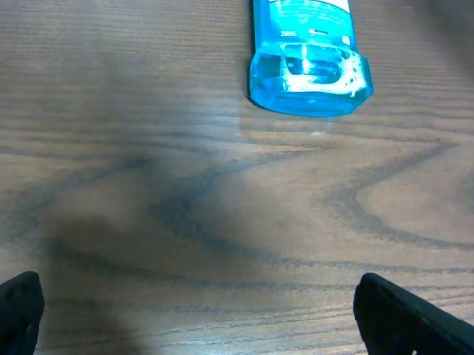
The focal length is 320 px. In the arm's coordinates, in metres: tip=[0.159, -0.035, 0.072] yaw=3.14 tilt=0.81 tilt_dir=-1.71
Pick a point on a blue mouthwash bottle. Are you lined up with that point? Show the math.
Blue mouthwash bottle: at (310, 59)
Spot straight below the gripper: (171, 292)
Error right in the image ≈ 0.075 m
Error up in the image ≈ 0.130 m
Image right, in the arm's axes = (cos(yaw), sin(yaw)) = (cos(3.14), sin(3.14)) = (-1.000, 0.002)
Image up, in the arm's axes = (-sin(yaw), cos(yaw)) = (-0.002, -1.000)
Move = error right × image right + error up × image up = 0.075 × (-1.000, 0.002) + 0.130 × (-0.002, -1.000) = (-0.075, -0.130) m
Target = tip + move = (0.159, -0.035) + (-0.075, -0.130) = (0.084, -0.165) m
Distance to move = √((-0.075)² + (-0.130)²) = 0.150 m
Lined up (within 0.02 m)? 0.150 ≥ 0.02, so no
